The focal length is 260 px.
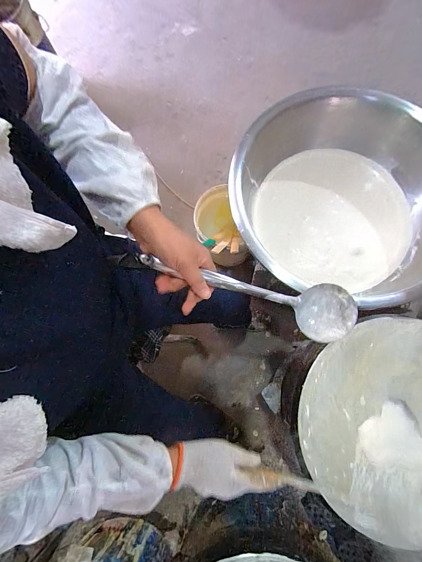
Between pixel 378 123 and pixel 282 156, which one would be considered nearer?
pixel 378 123

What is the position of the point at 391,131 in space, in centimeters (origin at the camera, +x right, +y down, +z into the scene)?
(57.1, -45.4, 81.7)

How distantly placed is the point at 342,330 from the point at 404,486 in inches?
11.63

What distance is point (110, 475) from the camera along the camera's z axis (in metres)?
0.317

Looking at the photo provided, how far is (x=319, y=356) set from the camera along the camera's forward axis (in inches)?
17.62

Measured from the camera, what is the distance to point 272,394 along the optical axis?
672 millimetres

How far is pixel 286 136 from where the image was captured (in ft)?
3.046

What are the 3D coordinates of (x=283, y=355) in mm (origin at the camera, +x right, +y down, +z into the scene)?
(328, 338, 1061)

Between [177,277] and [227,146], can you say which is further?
[227,146]

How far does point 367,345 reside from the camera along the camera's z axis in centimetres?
44.2

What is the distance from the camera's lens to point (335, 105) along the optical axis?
0.808 meters

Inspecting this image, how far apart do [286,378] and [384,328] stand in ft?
1.029

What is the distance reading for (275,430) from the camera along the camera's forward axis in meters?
0.944

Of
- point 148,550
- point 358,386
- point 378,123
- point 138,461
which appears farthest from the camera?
point 378,123

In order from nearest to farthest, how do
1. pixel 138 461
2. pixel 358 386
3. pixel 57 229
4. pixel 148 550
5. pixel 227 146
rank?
pixel 57 229 → pixel 138 461 → pixel 358 386 → pixel 148 550 → pixel 227 146

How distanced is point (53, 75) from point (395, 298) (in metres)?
0.707

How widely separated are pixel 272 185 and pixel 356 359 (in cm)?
62.5

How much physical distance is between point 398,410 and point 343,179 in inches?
28.49

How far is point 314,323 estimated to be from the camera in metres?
0.421

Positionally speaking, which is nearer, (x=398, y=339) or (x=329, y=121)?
(x=398, y=339)

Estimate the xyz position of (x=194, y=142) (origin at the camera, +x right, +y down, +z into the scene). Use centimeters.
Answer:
(-6.8, -74.5, 158.6)

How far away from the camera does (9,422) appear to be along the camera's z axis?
0.190 m

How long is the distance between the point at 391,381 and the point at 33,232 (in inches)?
21.81
